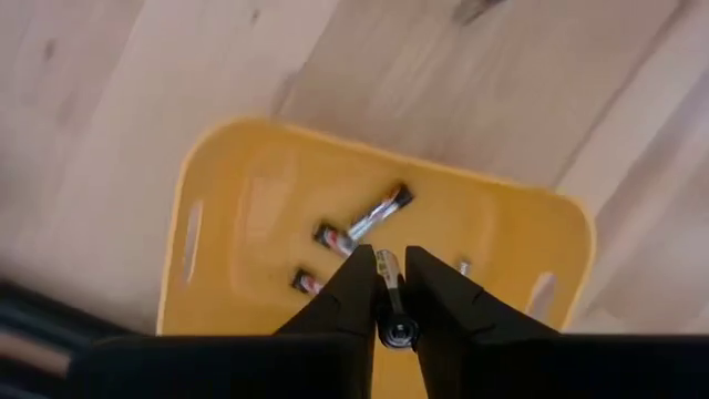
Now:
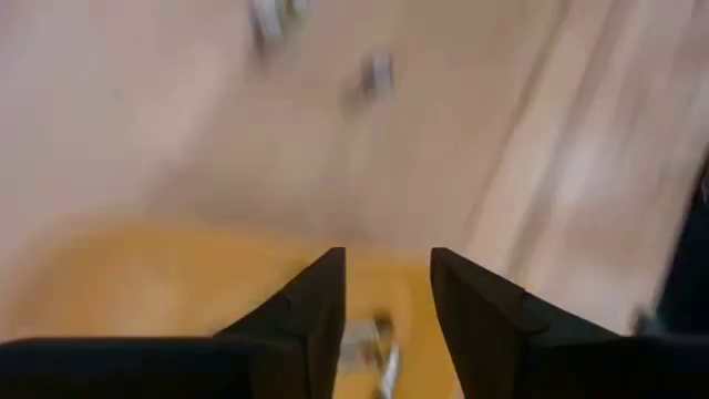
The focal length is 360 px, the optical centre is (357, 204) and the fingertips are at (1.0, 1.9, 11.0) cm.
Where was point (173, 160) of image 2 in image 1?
[296, 70]
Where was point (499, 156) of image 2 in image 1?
[624, 86]
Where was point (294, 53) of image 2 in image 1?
out of view
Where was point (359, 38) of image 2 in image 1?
out of view
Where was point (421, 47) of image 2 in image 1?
out of view
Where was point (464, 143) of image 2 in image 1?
[586, 68]
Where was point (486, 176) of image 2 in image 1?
[605, 108]
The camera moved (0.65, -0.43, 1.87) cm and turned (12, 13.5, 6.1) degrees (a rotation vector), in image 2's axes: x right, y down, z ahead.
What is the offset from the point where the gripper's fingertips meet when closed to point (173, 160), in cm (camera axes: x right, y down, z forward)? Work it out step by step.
In image 1: (296, 70)
Lens distortion: small
Without the rotation = (296, 70) rotated by (-12, -13.5, -6.1) degrees = (199, 156)
Shift in x = 199 - 173 = 26 px
Pixels from centre = 199 - 357 = -158 px
Depth = (focal length * move right - pixels from centre * move ahead) / shift = (360 * 0.65 - (-158) * 1.87) / 26 = (234 - (-295.46)) / 26 = 529.46 / 26 = 20.4 cm
Right of the camera = (x - centre x) * depth / focal length = (173 - 357) * 20.4 / 360 = -10.4 cm
Down from the camera = (y - centre y) * depth / focal length = (160 - 204) * 20.4 / 360 = -2.5 cm
Offset = (right, down, depth) - fingertips = (-10.4, -2.5, 20.4) - (1.0, 1.9, 11.0) = (-11.4, -4.4, 9.4) cm
If I closed now, would that point be between the fingertips? no
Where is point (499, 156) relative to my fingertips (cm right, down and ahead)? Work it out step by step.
In image 1: (624, 86)
Lens distortion: small
Without the rotation = (624, 86) rotated by (-12, -13.5, -6.1) degrees = (494, 156)
Shift in x = 494 - 499 = -5 px, too small to triangulate
Depth by eye: about 27.1 cm
Right of the camera = (x - centre x) * depth / focal length = (499 - 357) * 27.1 / 360 = 10.7 cm
Down from the camera = (y - centre y) * depth / focal length = (156 - 204) * 27.1 / 360 = -3.6 cm
Offset = (right, down, depth) - fingertips = (10.7, -3.6, 27.1) - (1.0, 1.9, 11.0) = (9.7, -5.5, 16.1) cm
If I closed now, would that point be between the fingertips? no
